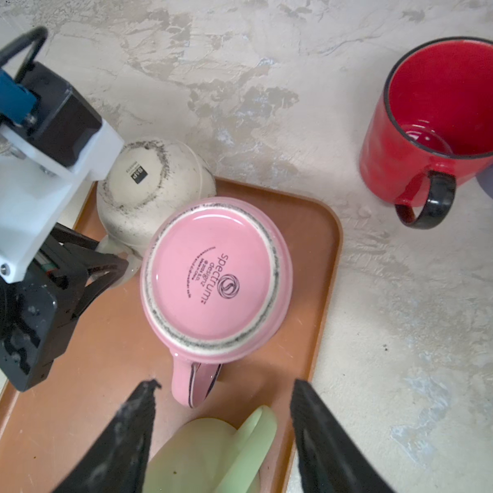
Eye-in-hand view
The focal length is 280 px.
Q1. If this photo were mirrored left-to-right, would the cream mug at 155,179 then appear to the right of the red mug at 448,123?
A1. Yes.

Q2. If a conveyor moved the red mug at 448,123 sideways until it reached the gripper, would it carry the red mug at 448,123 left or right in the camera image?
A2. Left.

